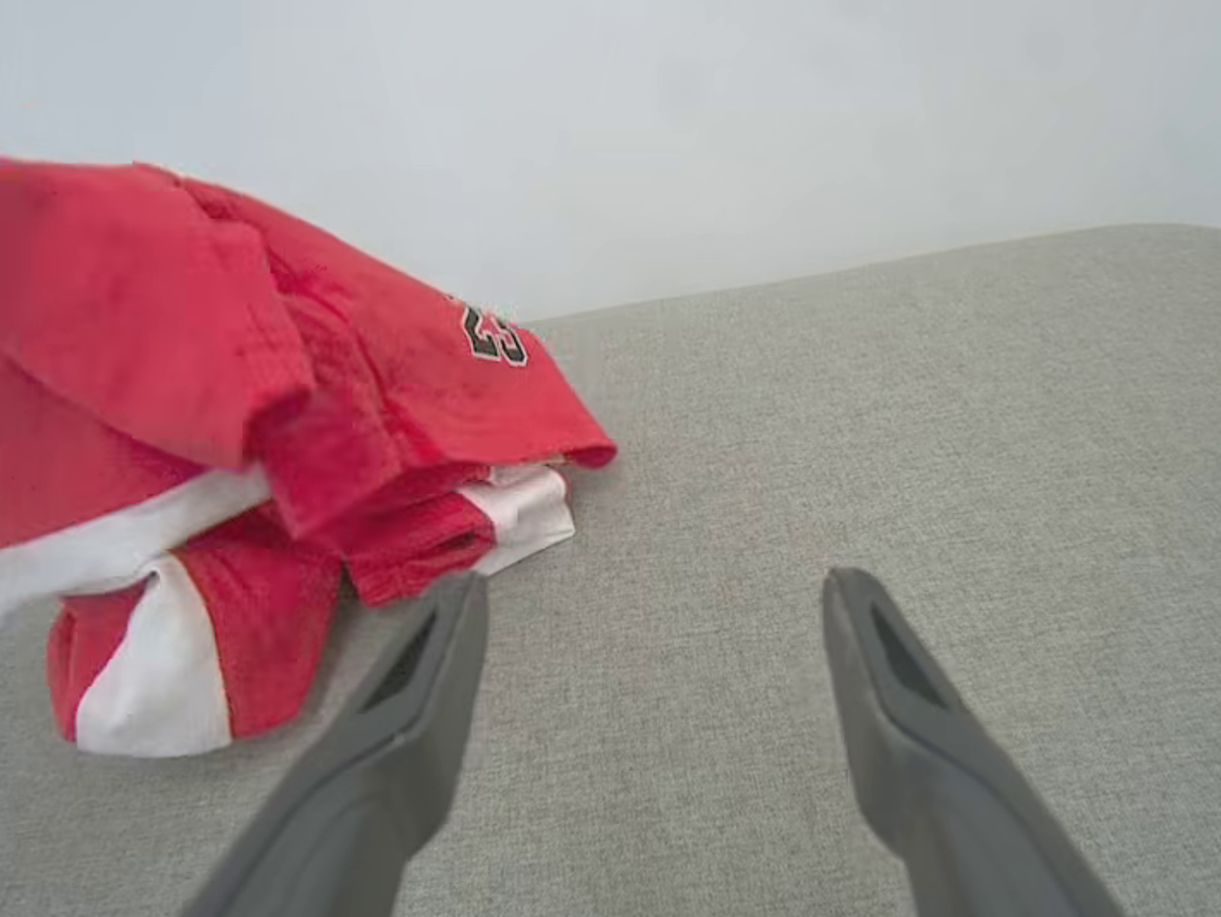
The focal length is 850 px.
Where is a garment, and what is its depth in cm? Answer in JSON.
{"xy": [250, 424], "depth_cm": 20.9}
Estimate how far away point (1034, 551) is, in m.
0.273
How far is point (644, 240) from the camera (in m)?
0.593
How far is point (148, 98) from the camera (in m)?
0.512
